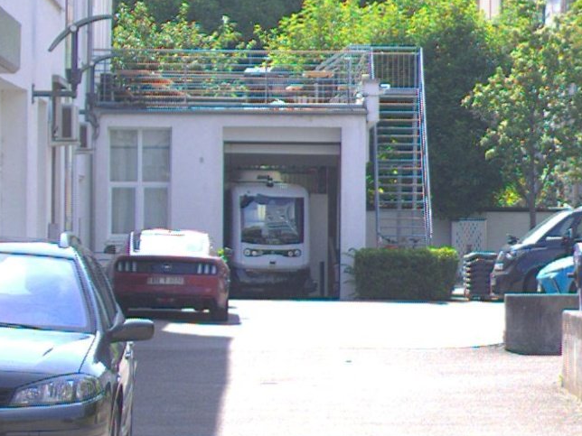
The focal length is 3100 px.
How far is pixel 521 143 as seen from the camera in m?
70.7

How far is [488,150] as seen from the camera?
75.2 meters

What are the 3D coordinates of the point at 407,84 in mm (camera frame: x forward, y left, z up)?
(64516, -2420, 2766)

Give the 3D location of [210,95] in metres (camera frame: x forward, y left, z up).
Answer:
(75.72, 1.96, 2.97)

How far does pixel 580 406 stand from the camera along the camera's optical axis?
25429mm

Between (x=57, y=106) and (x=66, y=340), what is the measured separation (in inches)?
982

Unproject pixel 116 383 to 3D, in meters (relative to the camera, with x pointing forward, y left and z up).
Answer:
(15.78, 0.88, -0.83)

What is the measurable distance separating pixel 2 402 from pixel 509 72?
2386 inches

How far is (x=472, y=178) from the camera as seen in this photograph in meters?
75.3

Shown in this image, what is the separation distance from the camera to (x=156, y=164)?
64.9 meters

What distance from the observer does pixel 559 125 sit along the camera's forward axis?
7135cm

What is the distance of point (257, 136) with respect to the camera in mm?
65359

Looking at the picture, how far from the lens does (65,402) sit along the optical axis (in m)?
15.5

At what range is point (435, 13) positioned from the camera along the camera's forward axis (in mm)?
76540

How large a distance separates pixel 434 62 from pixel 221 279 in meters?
29.0
